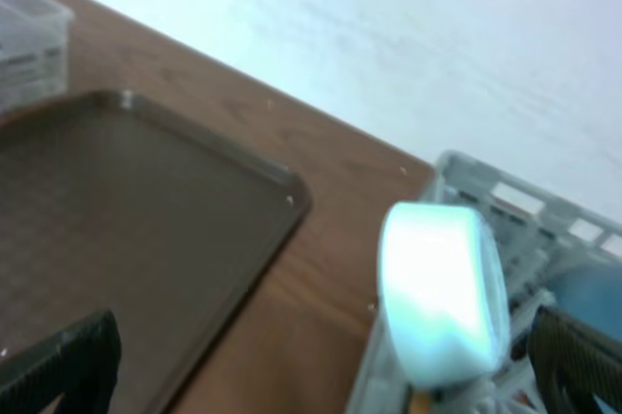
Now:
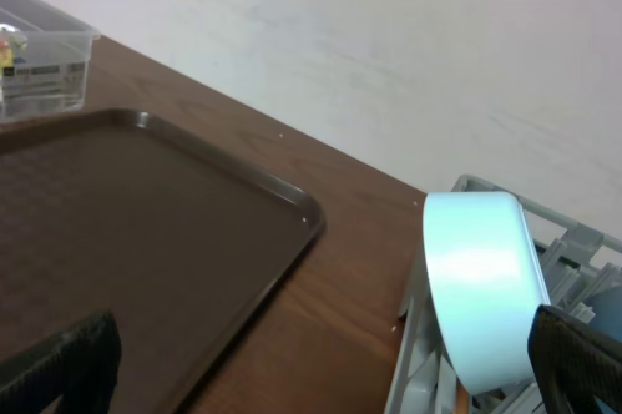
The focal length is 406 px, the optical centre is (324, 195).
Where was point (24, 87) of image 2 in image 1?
[3, 79]
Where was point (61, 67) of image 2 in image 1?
[38, 54]
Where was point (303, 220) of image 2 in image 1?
[288, 198]
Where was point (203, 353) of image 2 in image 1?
[193, 344]
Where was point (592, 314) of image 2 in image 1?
[552, 299]
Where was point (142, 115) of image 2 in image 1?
[127, 94]
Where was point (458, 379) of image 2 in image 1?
[408, 383]
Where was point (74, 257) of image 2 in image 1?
[68, 258]
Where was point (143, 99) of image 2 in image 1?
[127, 71]
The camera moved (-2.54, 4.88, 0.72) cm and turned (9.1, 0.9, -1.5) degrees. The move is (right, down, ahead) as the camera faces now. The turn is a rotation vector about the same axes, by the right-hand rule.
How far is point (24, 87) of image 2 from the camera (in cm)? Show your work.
Same point in image 1: (3, 79)
Lens distortion: small
Without the rotation = (3, 79) rotated by (-9.1, -0.9, 1.5) degrees = (6, 137)
Parallax in y = 137 - 87 = 50 px
Pixels from centre = 137 - 195 = -58 px
Depth = (focal length · move down - pixels from centre · move ahead) / parallax = (406 · 4.88 - (-58) · 0.72) / 50 = (1981.28 - (-41.76)) / 50 = 2023.04 / 50 = 40.5 cm
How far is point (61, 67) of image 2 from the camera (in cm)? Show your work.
Same point in image 1: (38, 54)
Lens distortion: small
Without the rotation = (38, 54) rotated by (-9.1, -0.9, 1.5) degrees = (44, 115)
Parallax in y = 115 - 67 = 48 px
Pixels from centre = 115 - 195 = -80 px
Depth = (focal length · move down - pixels from centre · move ahead) / parallax = (406 · 4.88 - (-80) · 0.72) / 48 = (1981.28 - (-57.6)) / 48 = 2038.88 / 48 = 42.5 cm
